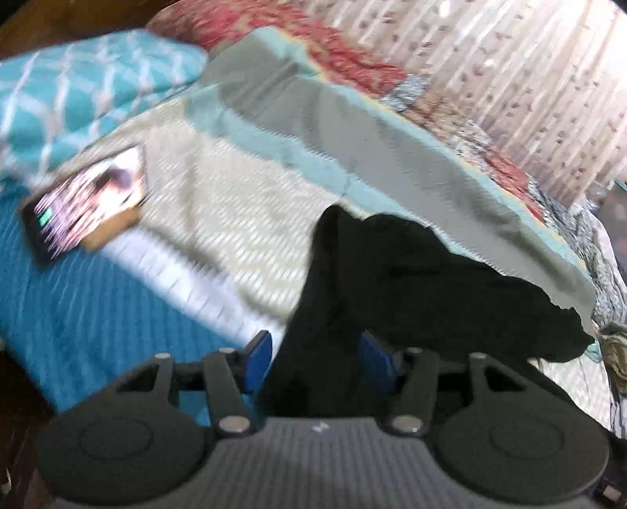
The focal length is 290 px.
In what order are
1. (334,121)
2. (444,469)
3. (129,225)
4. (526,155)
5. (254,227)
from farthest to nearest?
(526,155)
(334,121)
(254,227)
(129,225)
(444,469)

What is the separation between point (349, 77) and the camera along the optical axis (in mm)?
747

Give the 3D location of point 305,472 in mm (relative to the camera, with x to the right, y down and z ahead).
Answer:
(-3, 38, 45)

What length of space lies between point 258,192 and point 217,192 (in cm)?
5.7

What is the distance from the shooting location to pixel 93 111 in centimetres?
27.2

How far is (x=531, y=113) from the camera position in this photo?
3.125ft

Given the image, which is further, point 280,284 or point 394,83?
point 394,83

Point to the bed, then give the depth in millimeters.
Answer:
[243, 219], 330 millimeters

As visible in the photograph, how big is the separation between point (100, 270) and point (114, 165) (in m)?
0.10

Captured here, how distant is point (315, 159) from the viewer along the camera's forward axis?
1.634 feet

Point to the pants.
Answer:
(412, 282)

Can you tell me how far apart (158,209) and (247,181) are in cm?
14.1

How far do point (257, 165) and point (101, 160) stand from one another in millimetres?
257

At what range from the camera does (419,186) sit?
1.968 feet

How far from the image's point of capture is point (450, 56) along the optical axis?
0.90 meters

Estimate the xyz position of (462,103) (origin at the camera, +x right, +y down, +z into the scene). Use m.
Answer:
(0.638, -0.746, 1.050)

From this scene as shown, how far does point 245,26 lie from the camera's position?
50.9 cm

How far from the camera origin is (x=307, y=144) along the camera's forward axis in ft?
1.71

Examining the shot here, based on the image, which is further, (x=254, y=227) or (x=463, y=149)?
(x=463, y=149)
